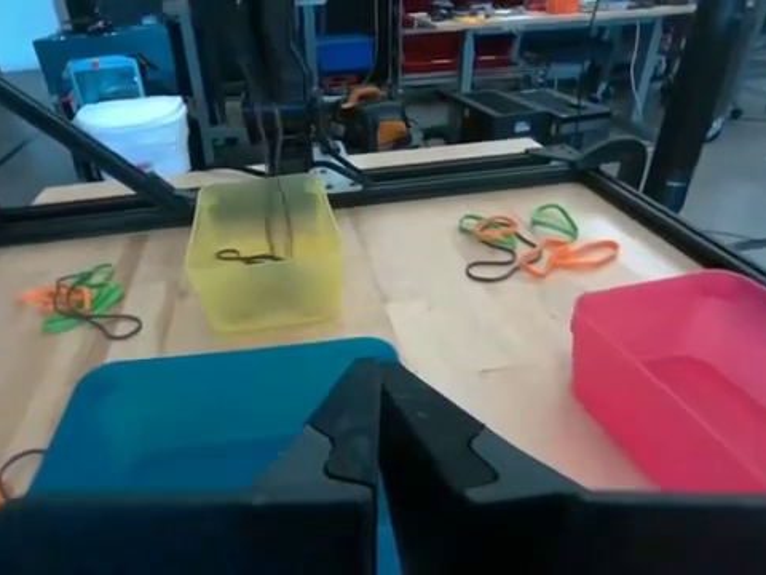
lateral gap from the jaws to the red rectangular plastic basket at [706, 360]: right 26.0 cm
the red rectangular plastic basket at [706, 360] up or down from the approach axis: down
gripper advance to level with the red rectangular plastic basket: 23.4 cm
